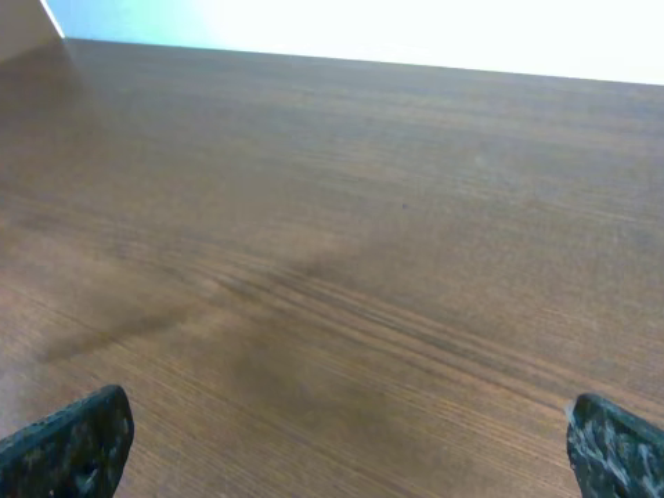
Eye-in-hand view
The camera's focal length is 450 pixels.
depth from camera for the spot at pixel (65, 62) Approx. 803 mm
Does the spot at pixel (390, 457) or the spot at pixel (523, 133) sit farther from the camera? The spot at pixel (523, 133)
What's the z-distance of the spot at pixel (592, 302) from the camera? Approx. 280 mm
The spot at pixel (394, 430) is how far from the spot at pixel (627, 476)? Approx. 179 mm
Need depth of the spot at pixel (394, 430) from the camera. Approx. 242 mm
